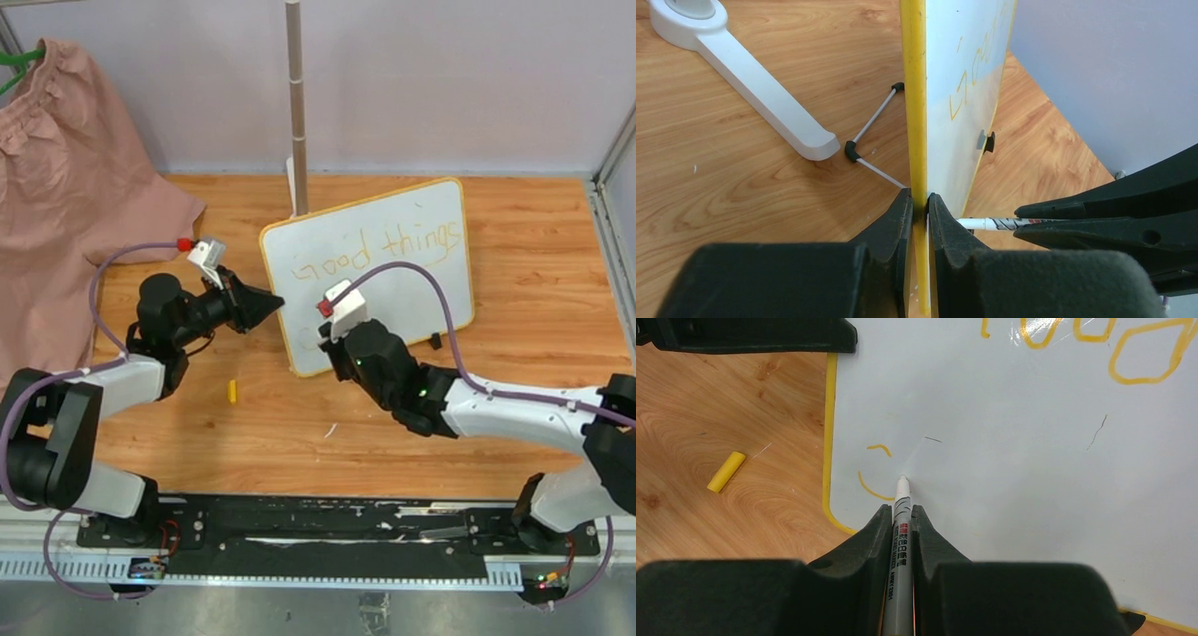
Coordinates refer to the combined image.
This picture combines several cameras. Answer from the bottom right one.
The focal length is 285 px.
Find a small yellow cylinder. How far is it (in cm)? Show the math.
Position in the image: (726, 470)
Endpoints: (711, 489), (741, 453)
Apparent size = sqrt((741 - 711)**2 + (489 - 453)**2) = 47 px
True size ~ 4.1 cm
Depth = focal length * true size / apparent size = 285 * 4.1 / 47 = 24.9 cm
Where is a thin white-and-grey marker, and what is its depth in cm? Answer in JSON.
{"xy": [902, 494], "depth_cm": 16.2}
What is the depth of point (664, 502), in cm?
25.7
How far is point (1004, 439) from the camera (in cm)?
16.9
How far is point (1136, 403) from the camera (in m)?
0.144
